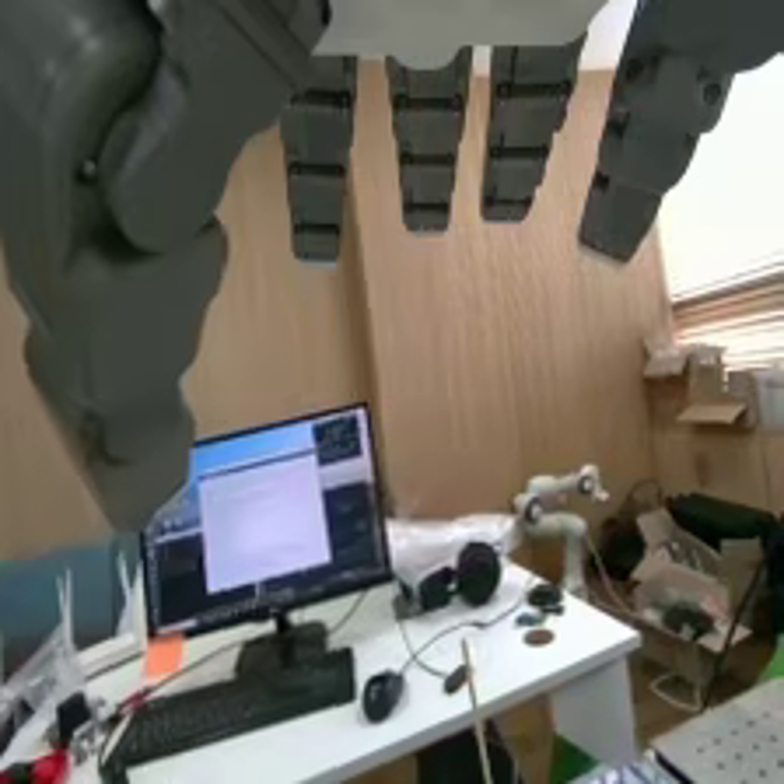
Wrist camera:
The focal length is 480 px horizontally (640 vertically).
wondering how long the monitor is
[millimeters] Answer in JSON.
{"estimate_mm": 536}
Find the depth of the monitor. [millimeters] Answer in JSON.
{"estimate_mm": 1085}
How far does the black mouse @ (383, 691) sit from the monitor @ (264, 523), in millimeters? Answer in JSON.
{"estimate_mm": 417}
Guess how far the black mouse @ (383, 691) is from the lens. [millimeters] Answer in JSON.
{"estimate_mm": 819}
